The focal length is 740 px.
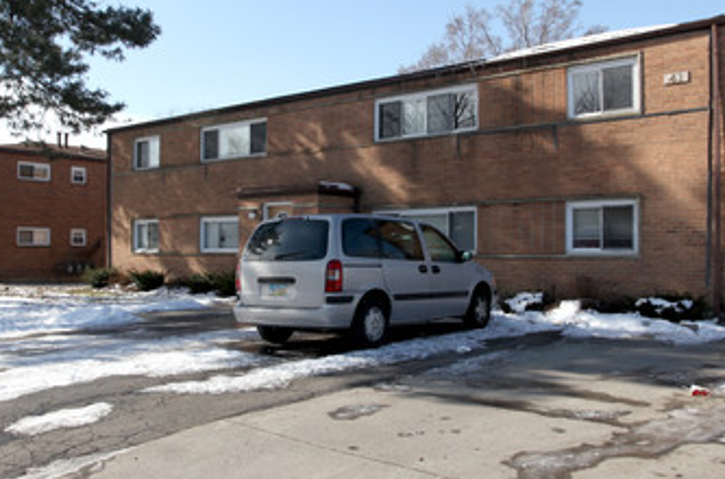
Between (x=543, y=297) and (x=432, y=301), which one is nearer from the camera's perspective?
(x=432, y=301)

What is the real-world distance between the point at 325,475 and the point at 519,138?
1218cm

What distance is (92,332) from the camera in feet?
39.9

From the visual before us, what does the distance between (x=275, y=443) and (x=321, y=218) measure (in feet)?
14.2

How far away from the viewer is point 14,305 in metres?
16.3

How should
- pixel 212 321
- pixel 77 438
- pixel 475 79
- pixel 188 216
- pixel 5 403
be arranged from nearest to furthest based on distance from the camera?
pixel 77 438, pixel 5 403, pixel 212 321, pixel 475 79, pixel 188 216

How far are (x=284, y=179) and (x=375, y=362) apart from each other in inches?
484

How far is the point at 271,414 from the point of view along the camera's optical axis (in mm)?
6251

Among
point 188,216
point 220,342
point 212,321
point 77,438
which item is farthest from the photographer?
point 188,216

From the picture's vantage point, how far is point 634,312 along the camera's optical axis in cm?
1384

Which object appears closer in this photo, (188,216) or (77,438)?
(77,438)

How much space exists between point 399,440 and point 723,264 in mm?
10428

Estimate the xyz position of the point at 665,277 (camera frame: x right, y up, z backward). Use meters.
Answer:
(5.58, -0.66, -14.06)

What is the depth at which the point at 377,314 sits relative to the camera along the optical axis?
9.75 meters

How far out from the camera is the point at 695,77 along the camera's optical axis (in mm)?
13524

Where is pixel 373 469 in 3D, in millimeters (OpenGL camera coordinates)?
(62, -1460, -4959)

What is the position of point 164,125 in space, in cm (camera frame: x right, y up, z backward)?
(-654, 378, -2381)

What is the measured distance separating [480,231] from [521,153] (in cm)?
199

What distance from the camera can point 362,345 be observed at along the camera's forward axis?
32.0 feet

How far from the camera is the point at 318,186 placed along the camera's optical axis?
1767 centimetres

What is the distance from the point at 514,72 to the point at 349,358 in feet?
30.7

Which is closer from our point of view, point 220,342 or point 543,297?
point 220,342

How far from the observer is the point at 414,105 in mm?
17748
